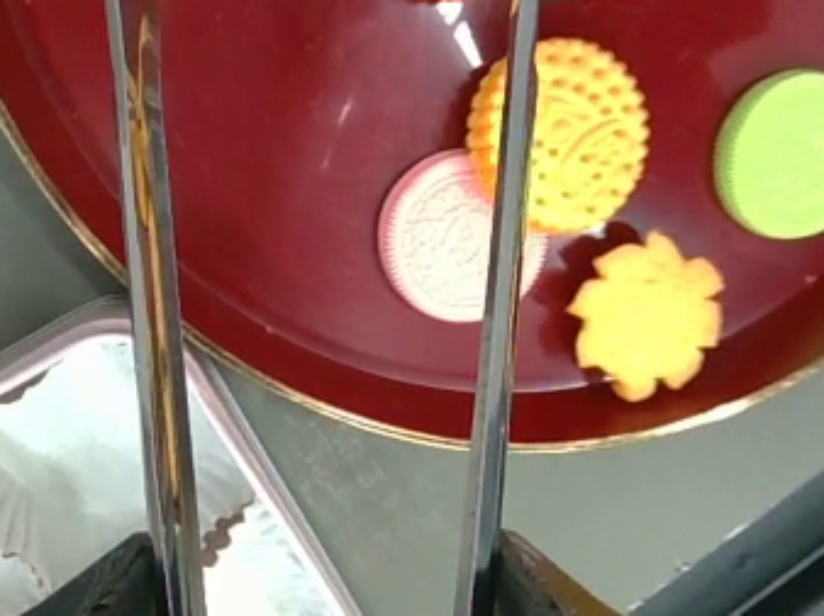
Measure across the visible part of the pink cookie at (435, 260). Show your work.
Real size ~ 4.2 cm
Edges: (435, 157), (435, 317)
Apparent size = 317 - 157 = 160 px
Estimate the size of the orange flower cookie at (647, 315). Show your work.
Real size ~ 3.7 cm
Edges: (610, 379), (682, 257)
Apparent size = sqrt((682 - 610)**2 + (379 - 257)**2) = 142 px
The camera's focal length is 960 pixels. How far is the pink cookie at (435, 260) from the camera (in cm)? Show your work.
Depth = focal length * real size / apparent size = 960 * 4.2 / 160 = 25.2 cm
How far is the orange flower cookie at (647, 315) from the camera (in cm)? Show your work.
Depth = focal length * real size / apparent size = 960 * 3.7 / 142 = 25.0 cm
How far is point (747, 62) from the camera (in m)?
0.26
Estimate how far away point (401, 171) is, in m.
0.25
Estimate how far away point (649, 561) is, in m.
0.30
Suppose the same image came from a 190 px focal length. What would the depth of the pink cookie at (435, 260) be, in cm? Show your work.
Depth = focal length * real size / apparent size = 190 * 4.2 / 160 = 5.0 cm
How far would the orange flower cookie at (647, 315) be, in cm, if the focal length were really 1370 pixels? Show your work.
Depth = focal length * real size / apparent size = 1370 * 3.7 / 142 = 35.7 cm
